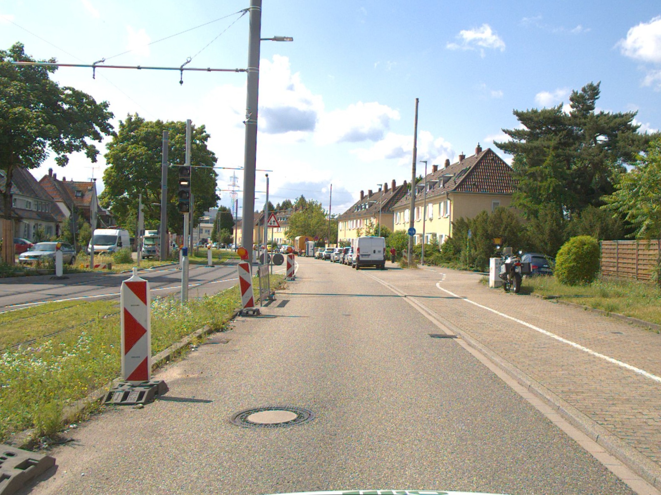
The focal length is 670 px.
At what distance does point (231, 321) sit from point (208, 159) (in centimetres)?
4817

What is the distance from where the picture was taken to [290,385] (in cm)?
747

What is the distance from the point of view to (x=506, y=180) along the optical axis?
5841 cm

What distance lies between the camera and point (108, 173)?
59.5m

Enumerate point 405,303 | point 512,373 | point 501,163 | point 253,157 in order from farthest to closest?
point 501,163 → point 253,157 → point 405,303 → point 512,373

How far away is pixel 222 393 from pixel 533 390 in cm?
339

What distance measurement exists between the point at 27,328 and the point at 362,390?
343 inches

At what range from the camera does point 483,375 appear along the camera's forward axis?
8.07m

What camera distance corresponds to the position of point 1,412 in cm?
613

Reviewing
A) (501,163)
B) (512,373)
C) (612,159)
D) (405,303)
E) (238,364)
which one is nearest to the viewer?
(512,373)

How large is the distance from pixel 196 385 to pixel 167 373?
42.3 inches

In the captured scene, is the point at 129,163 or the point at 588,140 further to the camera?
the point at 129,163

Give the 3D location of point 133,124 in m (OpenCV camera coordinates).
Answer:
(-17.93, -10.71, 61.54)

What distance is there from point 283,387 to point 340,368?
1214 millimetres

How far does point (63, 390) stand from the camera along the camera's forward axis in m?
7.01

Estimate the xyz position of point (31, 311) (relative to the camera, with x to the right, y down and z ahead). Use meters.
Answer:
(-7.19, 1.46, 16.39)

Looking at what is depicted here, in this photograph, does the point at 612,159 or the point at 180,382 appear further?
the point at 612,159

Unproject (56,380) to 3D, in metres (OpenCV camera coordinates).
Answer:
(-2.99, 1.38, 7.44)

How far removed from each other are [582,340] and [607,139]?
45959mm

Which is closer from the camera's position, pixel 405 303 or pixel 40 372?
pixel 40 372

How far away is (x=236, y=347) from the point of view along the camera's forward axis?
1054 cm

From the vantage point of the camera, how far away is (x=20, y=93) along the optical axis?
31.0 m

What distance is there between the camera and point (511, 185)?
5404 cm
